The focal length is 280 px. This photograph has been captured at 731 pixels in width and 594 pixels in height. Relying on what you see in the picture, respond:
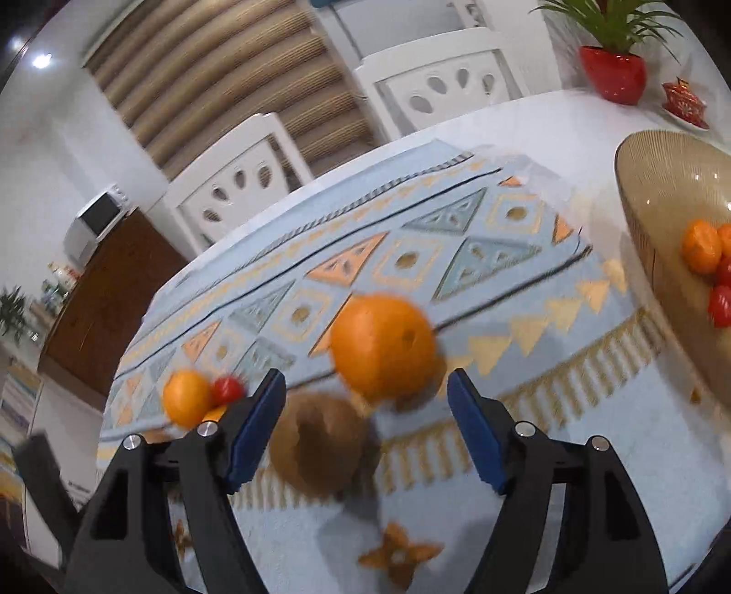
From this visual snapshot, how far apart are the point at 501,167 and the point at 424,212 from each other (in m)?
0.100

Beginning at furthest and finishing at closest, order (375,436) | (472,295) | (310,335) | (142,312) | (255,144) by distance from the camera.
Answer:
1. (142,312)
2. (255,144)
3. (310,335)
4. (472,295)
5. (375,436)

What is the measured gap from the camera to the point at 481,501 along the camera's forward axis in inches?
4.06

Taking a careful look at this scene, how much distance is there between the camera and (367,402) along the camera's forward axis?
0.545 feet

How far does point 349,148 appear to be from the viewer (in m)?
1.550

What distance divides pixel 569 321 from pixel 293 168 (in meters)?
0.615

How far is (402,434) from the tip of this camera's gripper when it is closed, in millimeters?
45

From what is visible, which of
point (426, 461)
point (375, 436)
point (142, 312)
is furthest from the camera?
point (142, 312)

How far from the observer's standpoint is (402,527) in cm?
11.0

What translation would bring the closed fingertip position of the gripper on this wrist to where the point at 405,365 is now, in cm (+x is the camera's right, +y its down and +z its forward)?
(1.8, -0.5, 0.5)

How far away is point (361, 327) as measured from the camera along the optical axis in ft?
0.459

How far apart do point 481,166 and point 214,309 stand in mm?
346

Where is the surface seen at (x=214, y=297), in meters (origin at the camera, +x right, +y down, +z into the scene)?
(-0.195, -0.006, 0.327)

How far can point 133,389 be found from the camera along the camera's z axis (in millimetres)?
315

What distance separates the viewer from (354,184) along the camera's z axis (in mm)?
373

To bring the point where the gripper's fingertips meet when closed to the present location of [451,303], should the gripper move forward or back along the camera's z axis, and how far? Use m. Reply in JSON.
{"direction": "forward", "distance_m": 0.052}

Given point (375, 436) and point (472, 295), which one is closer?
point (375, 436)

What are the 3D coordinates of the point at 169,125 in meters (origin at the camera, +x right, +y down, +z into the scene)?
(-1.207, -1.084, 1.162)

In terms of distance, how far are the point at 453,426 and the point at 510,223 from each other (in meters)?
0.158

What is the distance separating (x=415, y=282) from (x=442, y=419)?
0.100 meters

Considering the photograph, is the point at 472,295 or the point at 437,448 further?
the point at 472,295

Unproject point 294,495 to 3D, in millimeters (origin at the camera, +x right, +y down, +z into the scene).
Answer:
(-45, 123, 144)

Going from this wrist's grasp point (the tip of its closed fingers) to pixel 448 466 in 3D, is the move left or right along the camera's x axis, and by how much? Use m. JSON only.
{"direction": "right", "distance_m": 0.041}

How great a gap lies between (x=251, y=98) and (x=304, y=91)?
31.3 cm

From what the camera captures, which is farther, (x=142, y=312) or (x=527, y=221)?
(x=142, y=312)

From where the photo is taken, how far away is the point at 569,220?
0.559 ft

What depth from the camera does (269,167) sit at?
56.5cm
